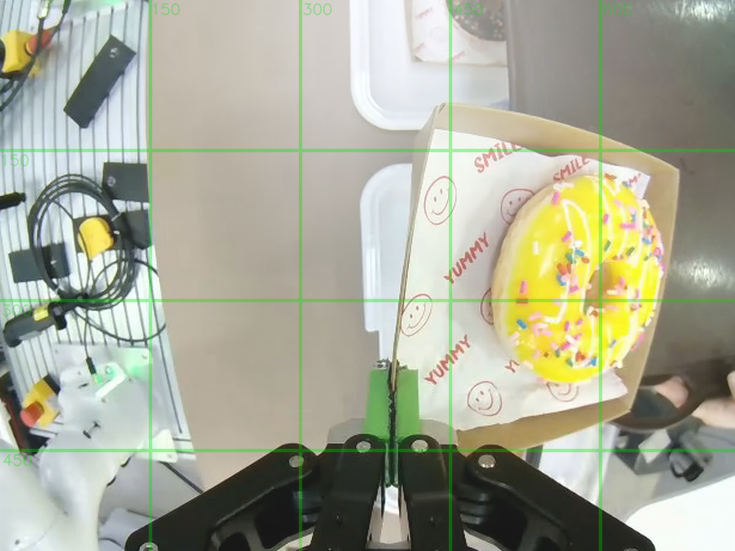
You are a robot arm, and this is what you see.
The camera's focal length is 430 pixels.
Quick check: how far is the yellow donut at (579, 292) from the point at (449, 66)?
Around 36.2 cm, point to point.
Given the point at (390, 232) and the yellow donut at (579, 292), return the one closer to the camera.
The yellow donut at (579, 292) is closer.
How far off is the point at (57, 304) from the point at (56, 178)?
Estimated: 21.4 cm.
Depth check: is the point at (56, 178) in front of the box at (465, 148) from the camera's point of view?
nope
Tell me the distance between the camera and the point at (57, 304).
The depth is 61.4 cm.
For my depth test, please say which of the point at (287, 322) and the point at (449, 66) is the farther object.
The more distant is the point at (287, 322).
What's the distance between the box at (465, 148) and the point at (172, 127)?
roughly 41.1 cm
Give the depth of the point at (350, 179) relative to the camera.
46.0 cm, roughly.
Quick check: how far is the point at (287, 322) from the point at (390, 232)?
They're about 16.0 cm apart.
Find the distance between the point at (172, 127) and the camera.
Estimated at 44.5 cm.
